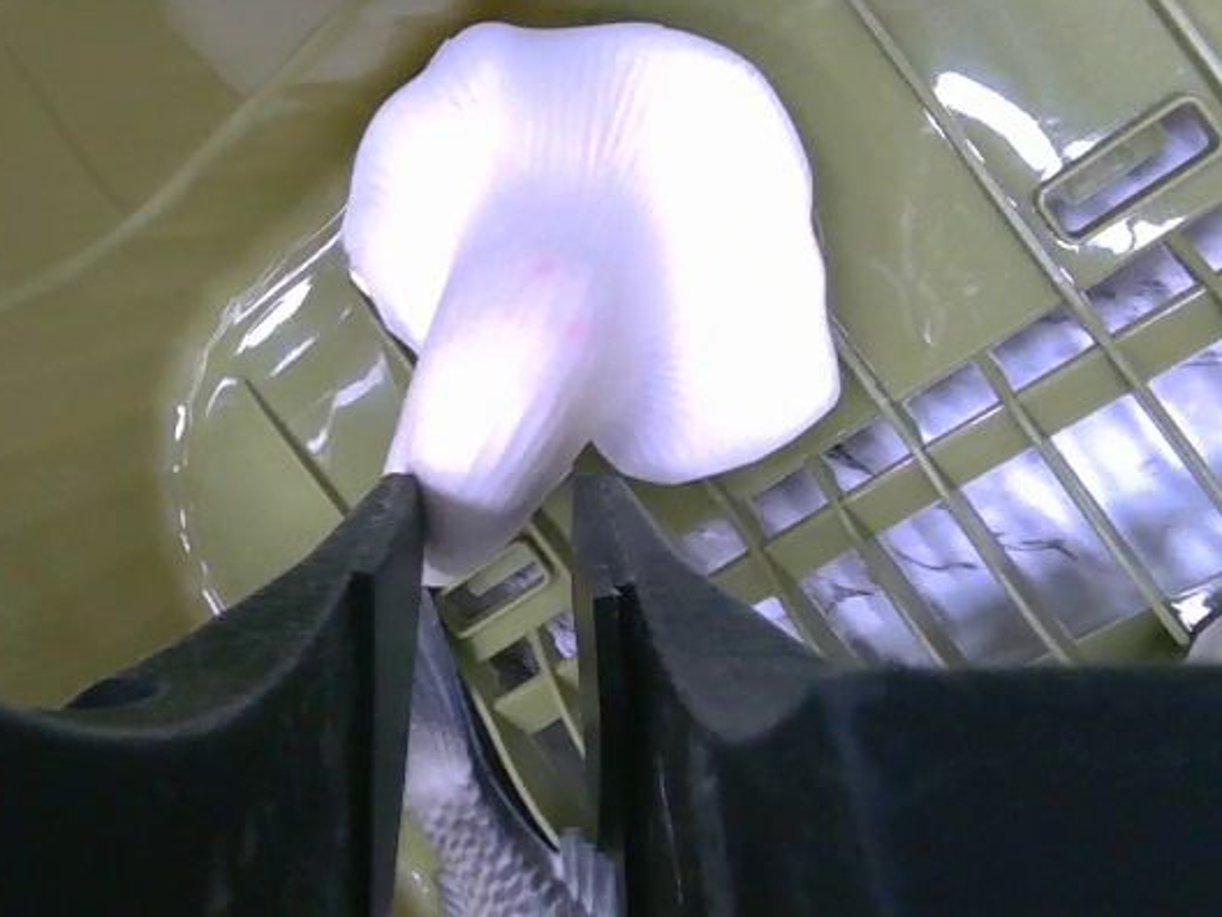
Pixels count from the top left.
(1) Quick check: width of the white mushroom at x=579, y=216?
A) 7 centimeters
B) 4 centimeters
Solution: A
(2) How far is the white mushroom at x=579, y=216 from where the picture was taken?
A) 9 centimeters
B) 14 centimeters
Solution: B
